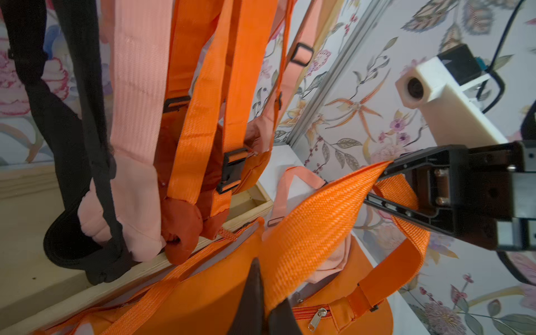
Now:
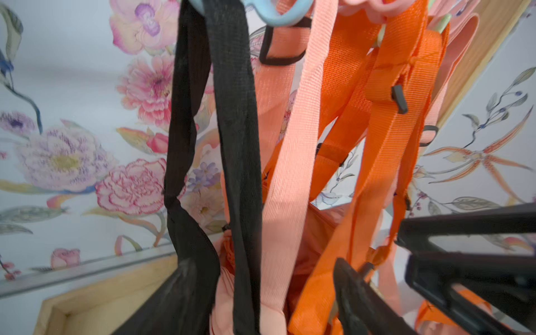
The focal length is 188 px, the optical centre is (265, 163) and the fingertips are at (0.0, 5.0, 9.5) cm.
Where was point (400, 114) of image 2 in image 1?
out of view
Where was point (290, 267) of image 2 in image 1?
[156, 122]
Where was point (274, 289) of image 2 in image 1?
[138, 138]
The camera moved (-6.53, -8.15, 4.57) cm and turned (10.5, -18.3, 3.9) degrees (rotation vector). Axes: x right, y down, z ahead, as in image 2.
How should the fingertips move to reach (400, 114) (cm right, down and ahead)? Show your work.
Match in image 1: out of view, so can't triangulate
Depth by eye ≈ 12.6 cm
Right of the camera ≈ 9.1 cm
Down from the camera ≈ -3.1 cm
Offset = (right, down, depth) − fingertips = (9.1, -3.1, 12.6) − (0.0, 5.0, 9.5) = (9.1, -8.1, 3.1) cm
Between the fingers? no
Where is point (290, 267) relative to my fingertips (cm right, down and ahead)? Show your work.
Match in image 1: (156, 122)
Lens distortion: small, but non-square pixels can throw off triangulation
Depth by eye ≈ 15.8 cm
Right of the camera ≈ 2.1 cm
Down from the camera ≈ 8.2 cm
Offset = (right, down, depth) − fingertips = (2.1, 8.2, 15.8) − (0.0, 5.0, 9.5) = (2.1, 3.2, 6.3) cm
Between the fingers? no
